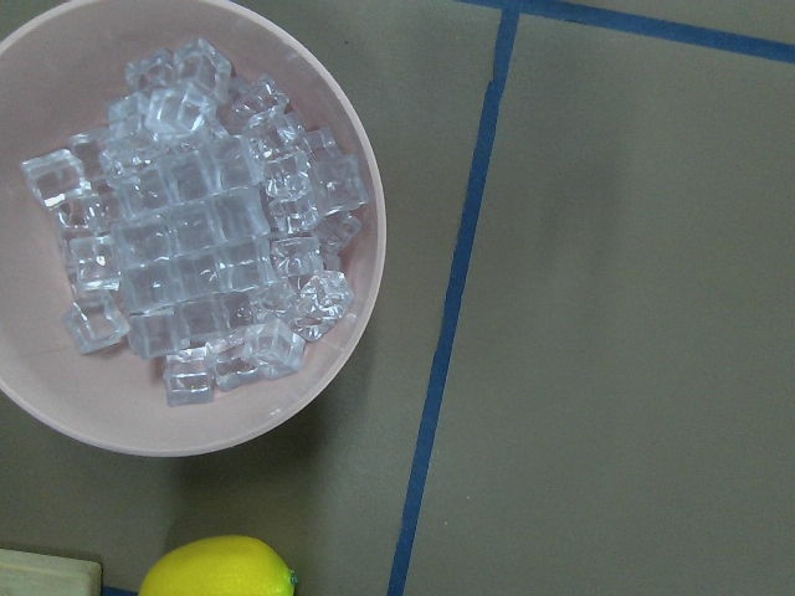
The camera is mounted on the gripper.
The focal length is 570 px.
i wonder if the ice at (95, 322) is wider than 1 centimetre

Yes

